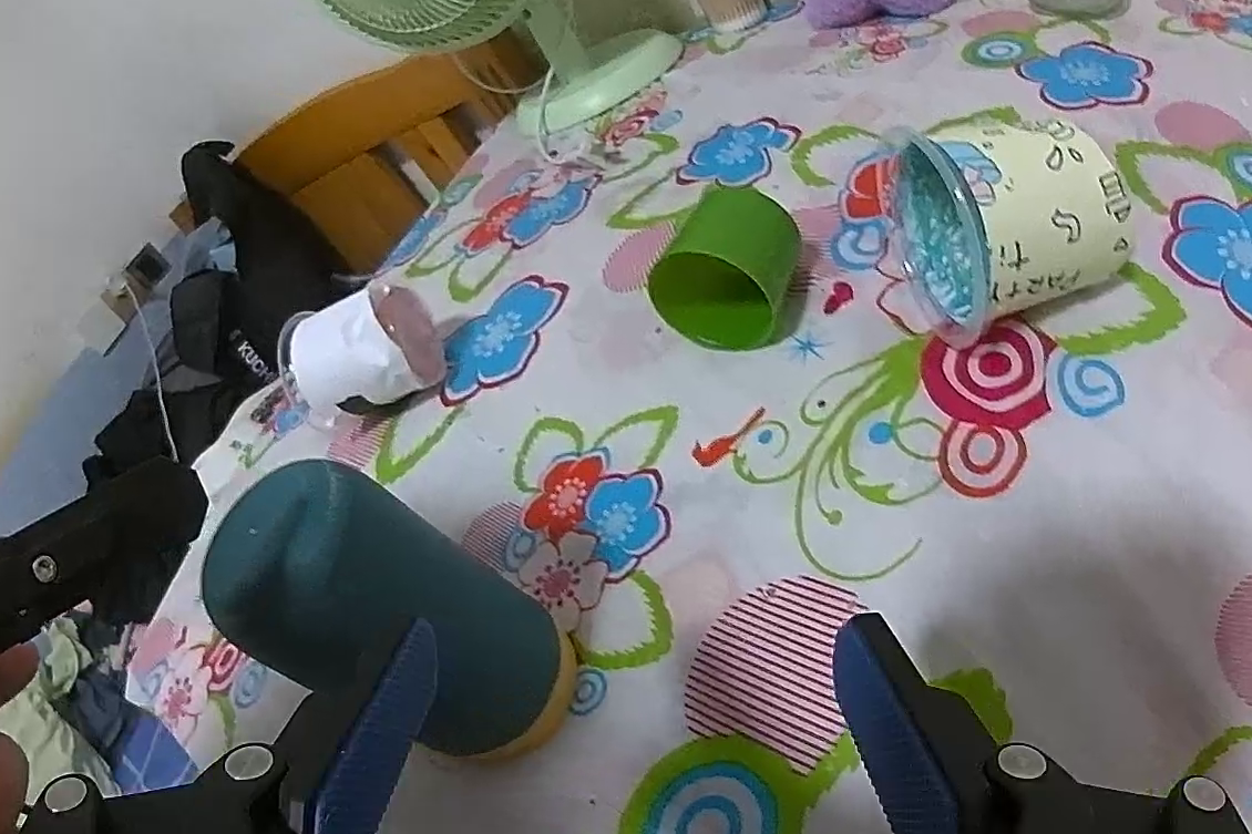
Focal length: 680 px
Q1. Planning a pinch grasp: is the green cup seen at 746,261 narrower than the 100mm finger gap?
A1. Yes

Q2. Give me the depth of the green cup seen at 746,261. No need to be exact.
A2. Approx. 24cm

